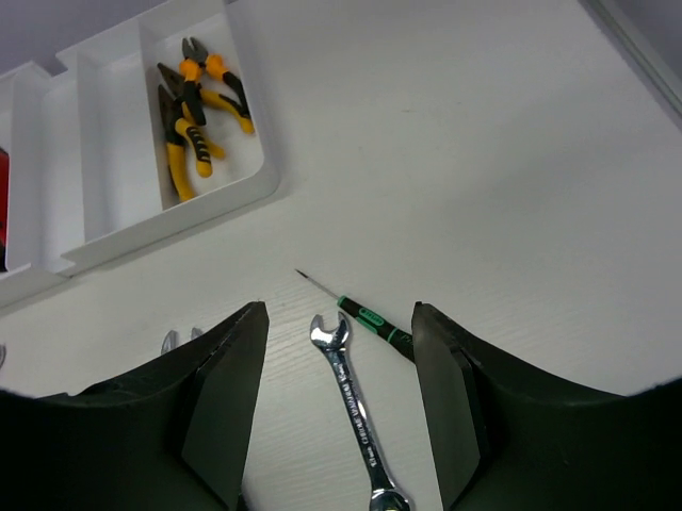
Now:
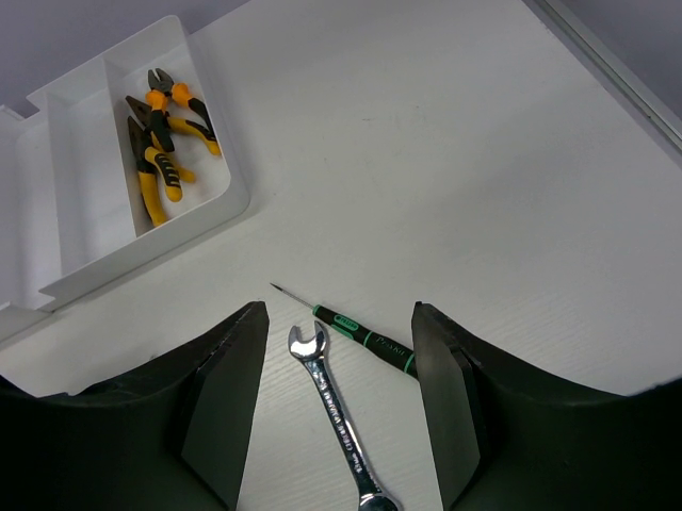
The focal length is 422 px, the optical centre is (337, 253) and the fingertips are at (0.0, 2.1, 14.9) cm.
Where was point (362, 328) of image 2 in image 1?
[387, 324]
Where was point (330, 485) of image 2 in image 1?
[343, 476]
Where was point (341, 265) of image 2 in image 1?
[369, 258]
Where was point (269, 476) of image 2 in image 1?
[281, 461]
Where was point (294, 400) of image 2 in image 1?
[312, 389]
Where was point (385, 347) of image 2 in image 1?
[409, 345]
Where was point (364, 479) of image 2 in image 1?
[378, 474]
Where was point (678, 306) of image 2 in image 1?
out of view
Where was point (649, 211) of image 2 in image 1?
out of view
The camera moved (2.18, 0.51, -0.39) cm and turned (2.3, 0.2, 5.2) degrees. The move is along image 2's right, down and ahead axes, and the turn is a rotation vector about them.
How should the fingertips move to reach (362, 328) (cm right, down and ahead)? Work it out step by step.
In image 1: (387, 324)
Lens distortion: small
Corrected for the turn = (387, 324) rotated by (-2.3, -0.2, -5.2) degrees = (393, 337)
Shift in x = 393 - 362 = 31 px
Pixels from centre = 393 - 337 = 56 px
Depth = (focal length * move right - pixels from centre * move ahead) / shift = (422 * 2.18 - 56 * (-0.39)) / 31 = (919.96 - (-21.84)) / 31 = 941.8 / 31 = 30.4 cm
Right of the camera = (x - centre x) * depth / focal length = (362 - 337) * 30.4 / 422 = 1.8 cm
Down from the camera = (y - centre y) * depth / focal length = (328 - 253) * 30.4 / 422 = 5.4 cm
From the fingertips = (right, down, depth) - fingertips = (1.8, 5.4, 30.4) - (0.0, 2.1, 14.9) = (1.8, 3.3, 15.5) cm
Between the fingers? no
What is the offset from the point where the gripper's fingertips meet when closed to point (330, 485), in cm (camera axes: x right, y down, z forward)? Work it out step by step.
In image 1: (343, 476)
Lens distortion: small
Corrected for the turn = (343, 476) rotated by (-2.3, -0.2, -5.2) degrees = (363, 497)
Shift in x = 363 - 330 = 33 px
Pixels from centre = 363 - 337 = 26 px
Depth = (focal length * move right - pixels from centre * move ahead) / shift = (422 * 2.18 - 26 * (-0.39)) / 33 = (919.96 - (-10.14)) / 33 = 930.1 / 33 = 28.2 cm
Right of the camera ≈ -0.4 cm
Down from the camera ≈ 15.7 cm
From the fingertips = (right, down, depth) - fingertips = (-0.4, 15.7, 28.2) - (0.0, 2.1, 14.9) = (-0.4, 13.6, 13.3) cm
Between the fingers? no
